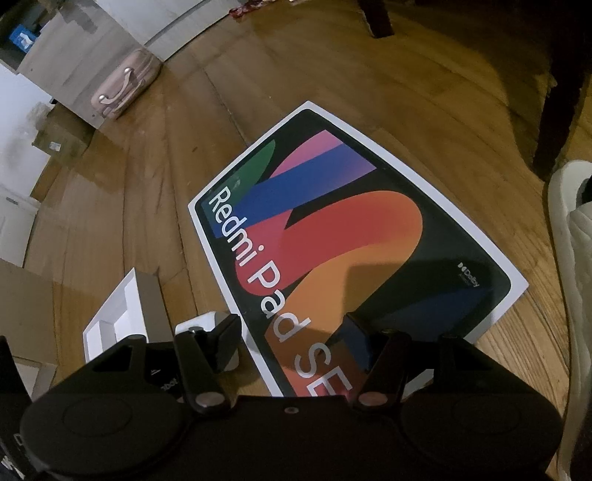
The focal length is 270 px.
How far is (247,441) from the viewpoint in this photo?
4.5cm

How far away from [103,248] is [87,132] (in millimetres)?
915

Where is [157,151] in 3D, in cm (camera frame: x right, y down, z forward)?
(-26.9, -21.5, 49.6)

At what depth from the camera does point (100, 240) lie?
0.48 metres

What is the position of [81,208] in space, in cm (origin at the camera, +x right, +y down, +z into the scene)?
(-58.5, -13.6, 62.0)

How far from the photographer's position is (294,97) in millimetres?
368

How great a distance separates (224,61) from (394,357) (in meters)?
0.74

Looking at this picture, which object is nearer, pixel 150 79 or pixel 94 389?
pixel 94 389

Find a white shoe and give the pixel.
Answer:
(570,259)

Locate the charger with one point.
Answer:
(199,324)

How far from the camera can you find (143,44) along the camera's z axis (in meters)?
0.75

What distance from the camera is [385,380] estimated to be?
6.5cm

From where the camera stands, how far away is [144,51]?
0.72 metres

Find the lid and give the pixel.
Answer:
[355, 236]

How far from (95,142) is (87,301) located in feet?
2.70

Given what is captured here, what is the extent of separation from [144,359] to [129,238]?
0.42 meters

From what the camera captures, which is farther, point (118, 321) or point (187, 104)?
point (187, 104)

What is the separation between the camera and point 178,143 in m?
0.46

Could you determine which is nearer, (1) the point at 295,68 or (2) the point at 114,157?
(1) the point at 295,68

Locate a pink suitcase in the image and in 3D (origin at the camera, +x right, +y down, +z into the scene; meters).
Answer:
(125,85), at (-0.553, -0.579, 0.688)

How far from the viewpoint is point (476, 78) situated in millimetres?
243

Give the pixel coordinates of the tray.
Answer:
(110, 318)
